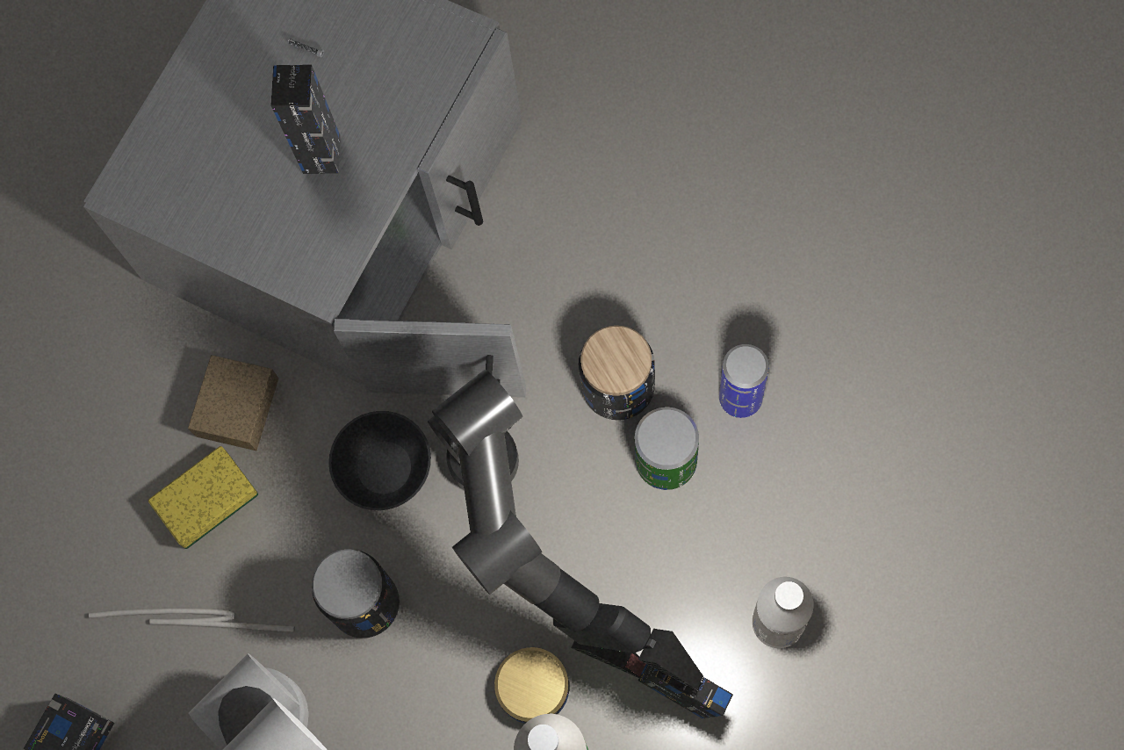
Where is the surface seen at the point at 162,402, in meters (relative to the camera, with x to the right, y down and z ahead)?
(-0.493, 0.034, 2.206)

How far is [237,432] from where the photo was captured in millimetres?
2146

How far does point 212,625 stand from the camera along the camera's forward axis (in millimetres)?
2116

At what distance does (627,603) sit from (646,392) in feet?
0.820

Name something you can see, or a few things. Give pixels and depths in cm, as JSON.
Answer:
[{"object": "box", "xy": [306, 118], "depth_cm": 188.1}, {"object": "sponge", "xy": [203, 497], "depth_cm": 213.7}]

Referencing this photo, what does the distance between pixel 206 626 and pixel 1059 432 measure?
104.2 cm

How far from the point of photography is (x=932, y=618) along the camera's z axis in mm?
2081

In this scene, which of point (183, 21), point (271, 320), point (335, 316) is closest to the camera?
point (335, 316)

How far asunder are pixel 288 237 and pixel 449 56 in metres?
0.281

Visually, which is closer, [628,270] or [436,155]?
[436,155]

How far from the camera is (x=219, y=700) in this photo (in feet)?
6.446

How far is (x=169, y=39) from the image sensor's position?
2.352 meters

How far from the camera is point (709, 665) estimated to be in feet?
6.818

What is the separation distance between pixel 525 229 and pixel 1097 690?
2.879 feet

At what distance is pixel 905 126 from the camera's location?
226.3 centimetres

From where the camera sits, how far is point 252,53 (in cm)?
206.9

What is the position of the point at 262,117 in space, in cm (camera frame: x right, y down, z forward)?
(-34.3, -29.5, 204.4)

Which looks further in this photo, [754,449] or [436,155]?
[754,449]
